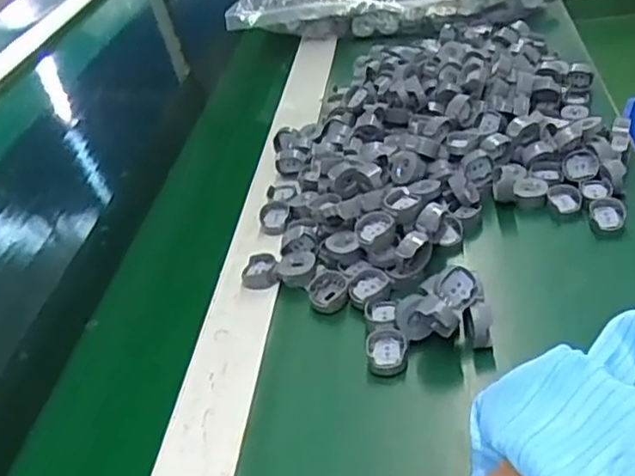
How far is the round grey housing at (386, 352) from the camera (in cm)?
42.5
